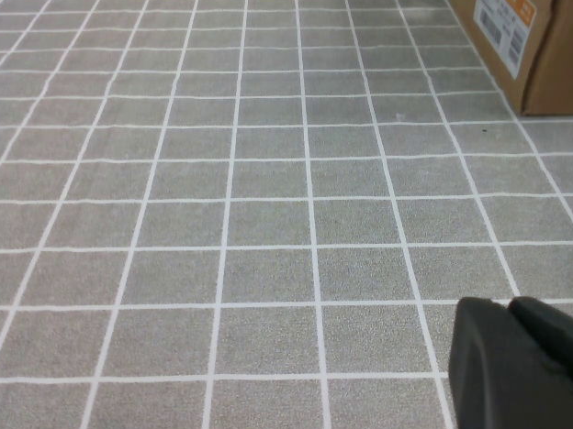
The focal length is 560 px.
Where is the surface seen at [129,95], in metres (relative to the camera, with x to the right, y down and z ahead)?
(-0.118, -0.089, 0.423)

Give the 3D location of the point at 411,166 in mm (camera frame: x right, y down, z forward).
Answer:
(79, -31, 354)

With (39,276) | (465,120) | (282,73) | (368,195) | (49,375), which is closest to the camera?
(49,375)

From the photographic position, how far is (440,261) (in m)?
0.292

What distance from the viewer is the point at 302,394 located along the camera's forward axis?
235 mm

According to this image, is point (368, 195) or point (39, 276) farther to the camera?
point (368, 195)

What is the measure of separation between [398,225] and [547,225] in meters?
0.082

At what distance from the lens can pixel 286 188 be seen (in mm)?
339

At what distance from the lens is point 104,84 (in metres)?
0.436

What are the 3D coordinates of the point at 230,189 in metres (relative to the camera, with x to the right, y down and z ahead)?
(-0.034, -0.015, 0.339)

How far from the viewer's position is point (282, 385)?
238mm

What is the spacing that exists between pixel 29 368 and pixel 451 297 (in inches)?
7.78

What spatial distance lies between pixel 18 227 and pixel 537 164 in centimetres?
31.3

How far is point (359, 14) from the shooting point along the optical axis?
0.532m

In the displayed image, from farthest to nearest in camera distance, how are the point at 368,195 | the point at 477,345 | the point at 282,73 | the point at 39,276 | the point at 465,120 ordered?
1. the point at 282,73
2. the point at 465,120
3. the point at 368,195
4. the point at 39,276
5. the point at 477,345

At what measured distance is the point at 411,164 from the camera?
0.355m

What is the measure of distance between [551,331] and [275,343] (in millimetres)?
179

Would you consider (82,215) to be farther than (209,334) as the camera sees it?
Yes

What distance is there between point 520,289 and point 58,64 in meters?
0.387

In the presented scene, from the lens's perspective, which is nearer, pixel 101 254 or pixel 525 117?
pixel 101 254

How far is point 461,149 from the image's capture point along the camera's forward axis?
0.367 meters

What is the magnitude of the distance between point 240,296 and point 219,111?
176 mm

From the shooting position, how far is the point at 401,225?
1.026ft
